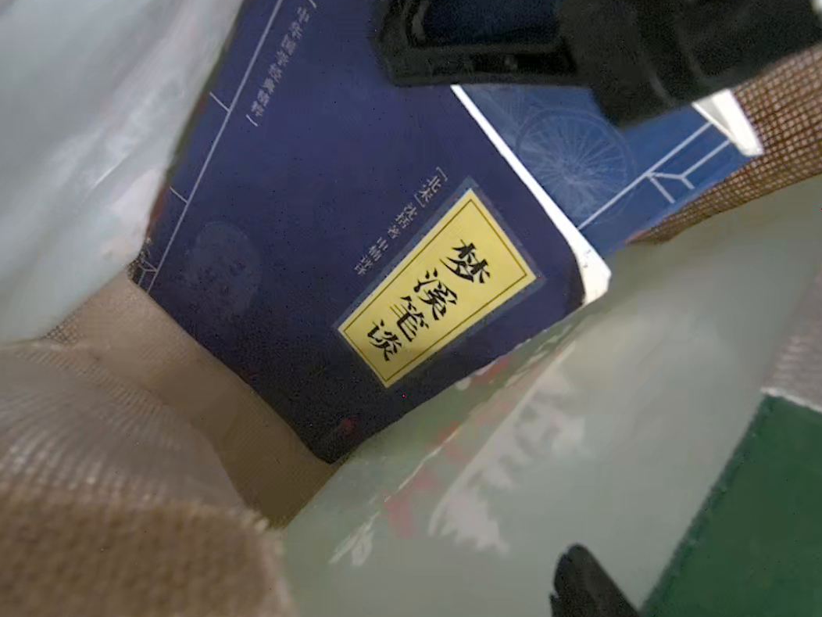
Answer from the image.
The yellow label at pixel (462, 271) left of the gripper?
No
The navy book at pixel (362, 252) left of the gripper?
Yes
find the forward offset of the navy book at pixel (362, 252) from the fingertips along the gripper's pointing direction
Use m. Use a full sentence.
The along-axis distance from the fingertips to the navy book at pixel (362, 252) works out to 0.112 m.
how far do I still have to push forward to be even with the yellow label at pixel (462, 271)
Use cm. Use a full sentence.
The forward offset of the yellow label at pixel (462, 271) from the gripper's fingertips along the gripper's pointing direction is 9.8 cm.
